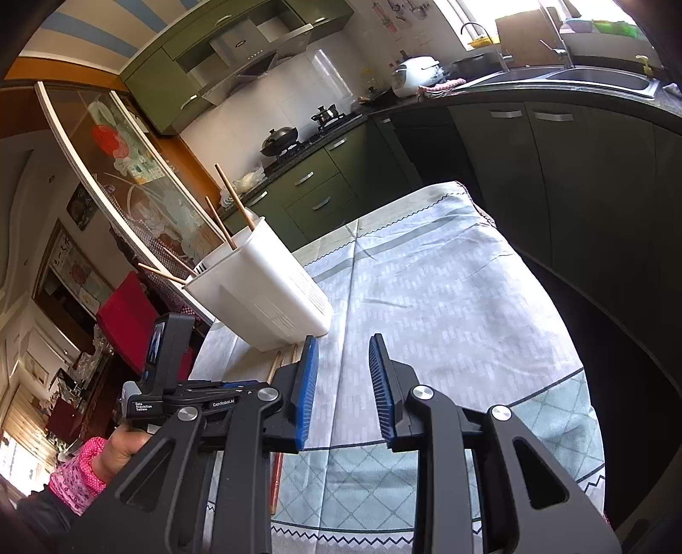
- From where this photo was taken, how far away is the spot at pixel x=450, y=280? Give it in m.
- 0.279 m.
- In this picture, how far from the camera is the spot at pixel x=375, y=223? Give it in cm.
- 47.6 cm.
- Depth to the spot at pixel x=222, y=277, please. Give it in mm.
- 277 mm.
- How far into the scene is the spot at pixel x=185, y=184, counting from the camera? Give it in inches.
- 59.1 in.
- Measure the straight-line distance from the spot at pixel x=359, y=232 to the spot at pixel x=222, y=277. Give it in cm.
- 28.1 cm.
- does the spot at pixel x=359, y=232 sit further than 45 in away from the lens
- No.
